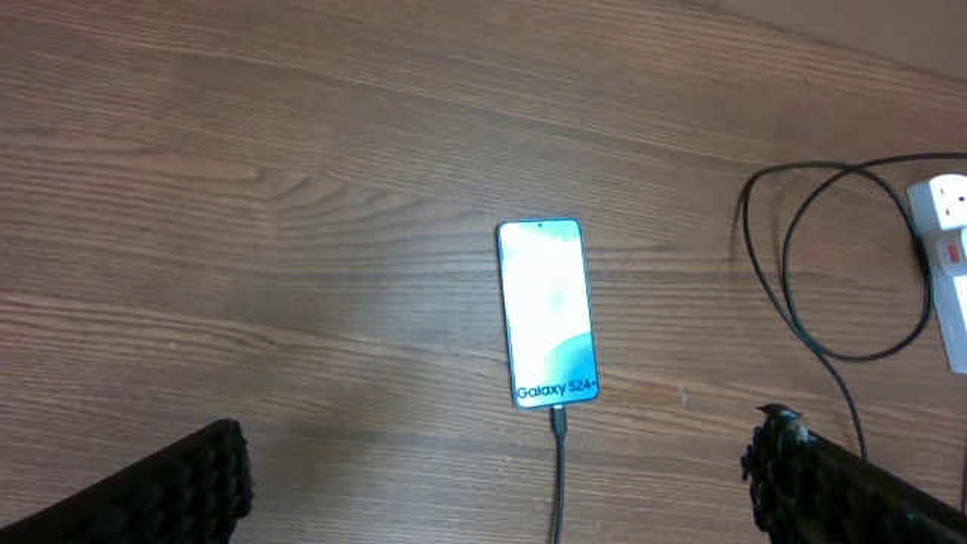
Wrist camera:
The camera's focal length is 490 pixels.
Q: Find: distance between gripper tips and the phone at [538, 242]. Report lengths in m. Roughly is fine.
A: 0.33m.
